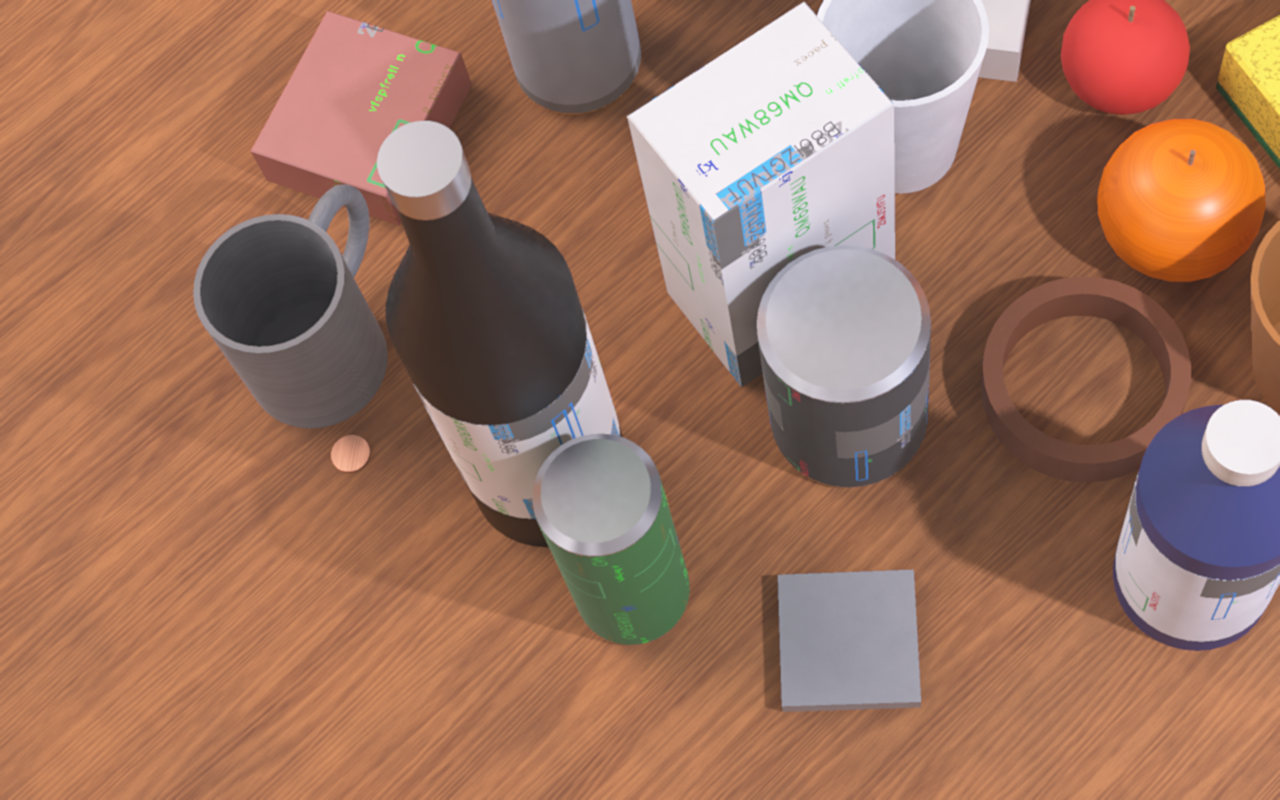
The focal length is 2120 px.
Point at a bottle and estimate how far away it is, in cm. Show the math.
Location: (487, 330)
Endpoints: (407, 371), (574, 284)
Span in the image = sqrt((574 - 407)**2 + (371 - 284)**2) = 188 px
Real span ~ 7.4 cm
Depth = focal length * real span / span in the image = 2120 * 7.4 / 188 = 83.4 cm
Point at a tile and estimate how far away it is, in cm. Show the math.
Location: (848, 641)
Endpoints: (847, 572), (851, 709)
Span in the image = sqrt((851 - 847)**2 + (709 - 572)**2) = 137 px
Real span ~ 6.3 cm
Depth = focal length * real span / span in the image = 2120 * 6.3 / 137 = 97.5 cm
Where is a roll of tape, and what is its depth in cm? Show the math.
Location: (1098, 305)
Endpoints: (1018, 458), (1145, 295)
Span in the image = sqrt((1145 - 1018)**2 + (458 - 295)**2) = 207 px
Real span ~ 9.7 cm
Depth = focal length * real span / span in the image = 2120 * 9.7 / 207 = 99.3 cm
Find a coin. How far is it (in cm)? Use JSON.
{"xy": [350, 453], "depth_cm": 102.3}
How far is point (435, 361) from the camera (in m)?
0.820
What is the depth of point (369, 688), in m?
0.978
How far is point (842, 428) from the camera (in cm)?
91.9
